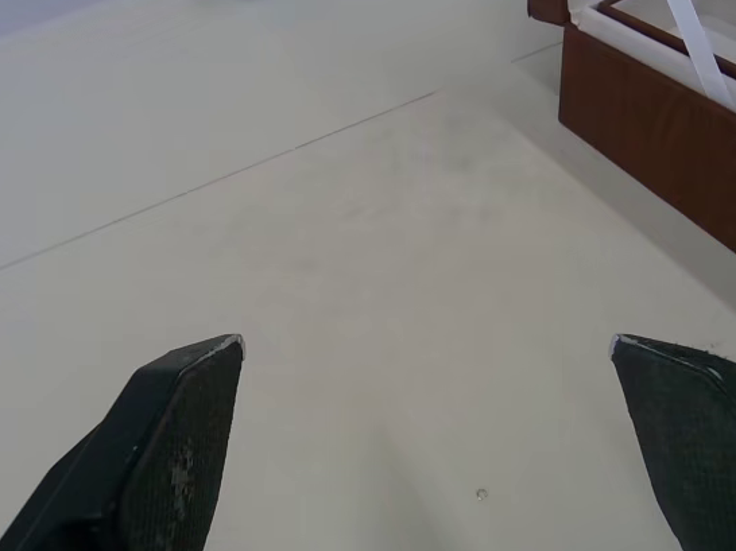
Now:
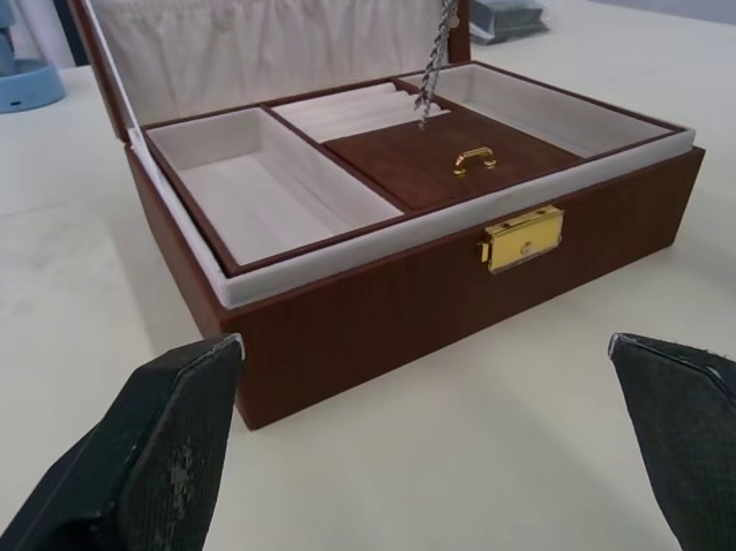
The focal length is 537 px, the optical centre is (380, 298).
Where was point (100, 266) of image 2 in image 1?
[535, 166]
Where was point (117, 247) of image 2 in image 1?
[535, 143]
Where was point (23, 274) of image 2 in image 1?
[458, 180]
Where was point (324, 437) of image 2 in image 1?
out of view
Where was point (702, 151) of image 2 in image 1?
out of view
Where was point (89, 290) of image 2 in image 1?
[547, 195]
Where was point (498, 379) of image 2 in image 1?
out of view
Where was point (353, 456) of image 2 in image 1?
out of view
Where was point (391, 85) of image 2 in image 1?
out of view
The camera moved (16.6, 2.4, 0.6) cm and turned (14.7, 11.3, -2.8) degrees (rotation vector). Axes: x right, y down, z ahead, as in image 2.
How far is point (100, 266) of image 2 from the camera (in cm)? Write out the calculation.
Same point in image 1: (535, 166)
Lens distortion: small
Corrected for the turn = (535, 166) rotated by (-14.7, -11.3, 2.8) degrees = (425, 314)
Parallax in x = 425 − 100 = 325 px
Pixels from centre = 425 − 380 = 45 px
Depth = (focal length × move right − pixels from centre × move ahead) ÷ parallax = (537 × 16.6 − 45 × 0.6) ÷ 325 = (8914.2 − 27) ÷ 325 = 8887.2 ÷ 325 = 27.3 cm
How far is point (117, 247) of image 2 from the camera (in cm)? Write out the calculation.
Same point in image 1: (535, 143)
Lens distortion: small
Corrected for the turn = (535, 143) rotated by (-14.7, -11.3, 2.8) degrees = (425, 293)
Parallax in x = 425 − 117 = 308 px
Pixels from centre = 425 − 380 = 45 px
Depth = (focal length × move right − pixels from centre × move ahead) ÷ parallax = (537 × 16.6 − 45 × 0.6) ÷ 308 = (8914.2 − 27) ÷ 308 = 8887.2 ÷ 308 = 28.9 cm
